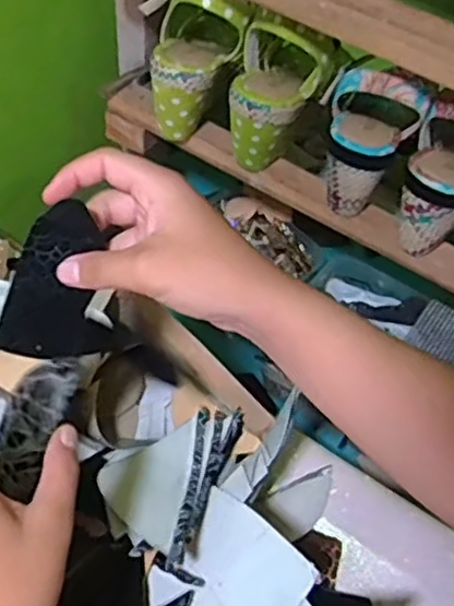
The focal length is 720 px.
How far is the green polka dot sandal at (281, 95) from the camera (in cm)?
64.5
